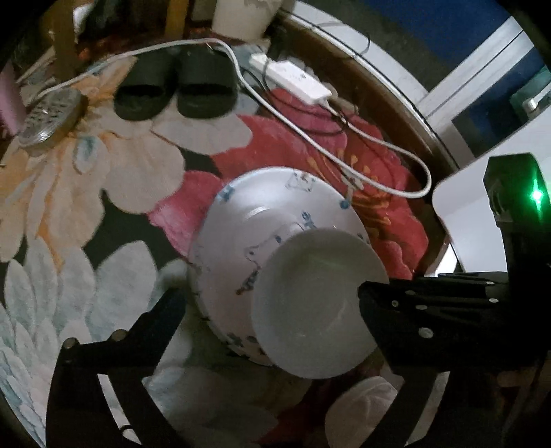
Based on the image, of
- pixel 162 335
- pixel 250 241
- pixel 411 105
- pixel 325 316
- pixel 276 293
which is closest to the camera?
pixel 162 335

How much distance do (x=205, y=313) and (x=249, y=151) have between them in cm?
21.6

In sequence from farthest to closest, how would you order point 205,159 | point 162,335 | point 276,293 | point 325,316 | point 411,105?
point 411,105, point 205,159, point 325,316, point 276,293, point 162,335

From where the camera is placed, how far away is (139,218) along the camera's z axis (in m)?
0.20

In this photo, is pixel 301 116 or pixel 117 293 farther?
pixel 301 116

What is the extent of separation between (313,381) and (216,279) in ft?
0.51

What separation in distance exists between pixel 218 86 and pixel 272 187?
19.6 cm

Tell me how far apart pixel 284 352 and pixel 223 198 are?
128 millimetres

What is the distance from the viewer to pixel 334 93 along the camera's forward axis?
43.7 centimetres

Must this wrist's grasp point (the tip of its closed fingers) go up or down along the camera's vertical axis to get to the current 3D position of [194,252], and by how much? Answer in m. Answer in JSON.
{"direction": "up", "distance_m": 0.019}

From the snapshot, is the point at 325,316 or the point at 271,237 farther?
the point at 271,237

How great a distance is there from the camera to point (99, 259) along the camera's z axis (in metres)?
0.17

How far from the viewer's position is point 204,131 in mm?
262

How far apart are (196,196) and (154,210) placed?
0.167ft

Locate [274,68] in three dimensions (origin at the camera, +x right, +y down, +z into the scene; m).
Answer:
(0.000, -0.329, 0.341)

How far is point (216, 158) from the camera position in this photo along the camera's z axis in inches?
10.00

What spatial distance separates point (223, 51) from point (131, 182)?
1.124 ft

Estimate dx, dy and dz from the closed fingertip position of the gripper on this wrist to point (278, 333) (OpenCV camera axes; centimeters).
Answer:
(0.3, 3.8, 0.6)

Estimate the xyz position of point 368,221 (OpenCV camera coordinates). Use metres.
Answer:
(0.145, -0.012, 0.306)

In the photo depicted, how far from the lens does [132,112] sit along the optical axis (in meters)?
0.21

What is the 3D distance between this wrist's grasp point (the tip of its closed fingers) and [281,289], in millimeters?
23

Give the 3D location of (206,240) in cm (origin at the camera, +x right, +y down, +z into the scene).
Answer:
(-5.4, 0.8, 16.0)

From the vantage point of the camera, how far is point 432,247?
357mm

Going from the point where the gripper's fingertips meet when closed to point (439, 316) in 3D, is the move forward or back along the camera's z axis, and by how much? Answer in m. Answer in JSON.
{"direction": "back", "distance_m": 0.054}

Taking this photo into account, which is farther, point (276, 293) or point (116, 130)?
point (116, 130)

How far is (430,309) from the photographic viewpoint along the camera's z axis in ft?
0.28

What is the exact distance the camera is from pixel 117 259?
174 mm
